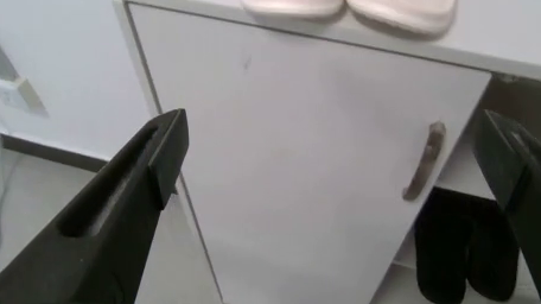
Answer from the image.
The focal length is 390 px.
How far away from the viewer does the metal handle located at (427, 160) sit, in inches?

13.1 in or so.

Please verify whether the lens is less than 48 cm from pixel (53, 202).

No.

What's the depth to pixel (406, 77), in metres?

Depth: 0.287 m.

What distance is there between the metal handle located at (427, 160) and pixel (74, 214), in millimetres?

It comes to 308 mm.

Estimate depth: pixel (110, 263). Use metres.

Its depth is about 0.082 m.

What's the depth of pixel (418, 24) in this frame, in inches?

Roughly 9.9 in.

